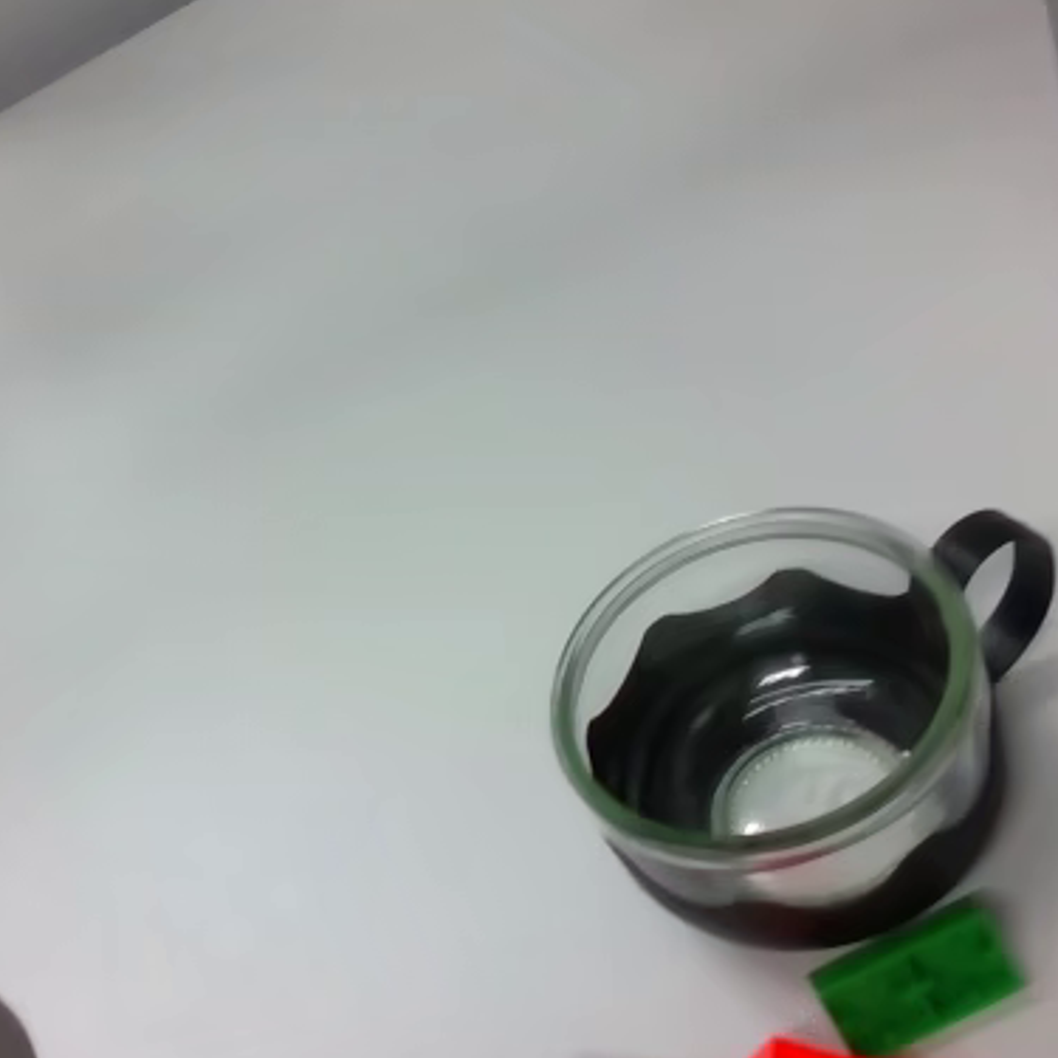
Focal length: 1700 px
Q1. how wide would u say the green block is
(A) 1.7cm (B) 3.5cm
A1. A

Q2. depth from camera for the green block
(A) 29.6cm (B) 60.5cm (C) 123.9cm (D) 14.4cm
A2. A

Q3. What's the biggest dimension of the green block?
(A) 3.1cm (B) 5.6cm
A3. A

